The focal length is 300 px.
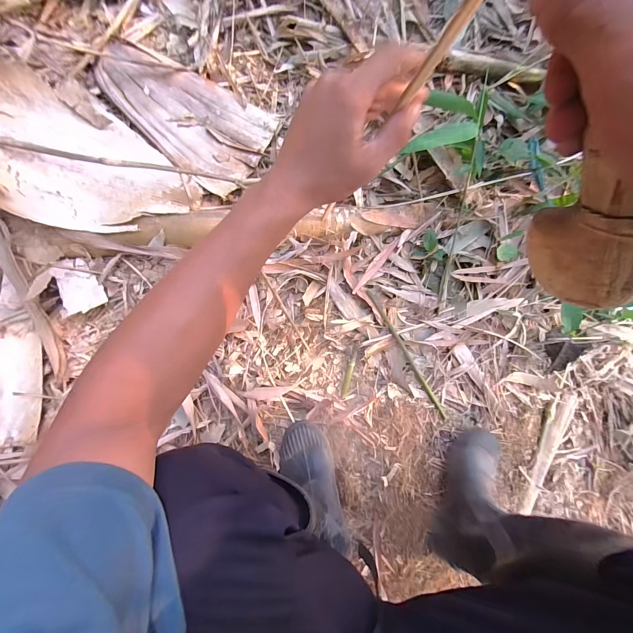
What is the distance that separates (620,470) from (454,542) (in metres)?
0.60

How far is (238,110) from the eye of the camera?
682 mm

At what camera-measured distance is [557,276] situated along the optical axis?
0.639 feet

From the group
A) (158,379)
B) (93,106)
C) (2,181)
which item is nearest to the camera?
(158,379)

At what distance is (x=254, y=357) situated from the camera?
1.965ft

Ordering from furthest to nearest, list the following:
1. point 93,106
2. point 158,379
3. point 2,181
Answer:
point 93,106, point 2,181, point 158,379

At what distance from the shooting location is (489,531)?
486mm

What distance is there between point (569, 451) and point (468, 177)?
0.72m

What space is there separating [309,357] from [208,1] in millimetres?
837

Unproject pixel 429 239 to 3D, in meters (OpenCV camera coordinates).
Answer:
(0.248, -0.168, 0.658)

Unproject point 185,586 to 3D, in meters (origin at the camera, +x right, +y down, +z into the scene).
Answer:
(-0.085, 0.175, 0.194)

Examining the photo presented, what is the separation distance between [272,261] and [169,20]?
60.7 centimetres

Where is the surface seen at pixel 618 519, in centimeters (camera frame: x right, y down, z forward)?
(77.9, 52.5, 77.5)

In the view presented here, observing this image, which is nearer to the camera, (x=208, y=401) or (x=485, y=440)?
(x=208, y=401)

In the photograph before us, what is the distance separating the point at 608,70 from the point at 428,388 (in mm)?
621

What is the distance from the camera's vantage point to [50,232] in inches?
19.97

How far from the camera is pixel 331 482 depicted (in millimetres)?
541

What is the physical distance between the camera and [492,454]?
0.63 metres

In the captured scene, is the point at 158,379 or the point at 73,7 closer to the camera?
the point at 158,379

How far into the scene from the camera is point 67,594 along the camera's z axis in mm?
139

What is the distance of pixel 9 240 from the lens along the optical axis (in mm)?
487

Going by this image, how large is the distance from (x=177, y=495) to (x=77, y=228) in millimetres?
520
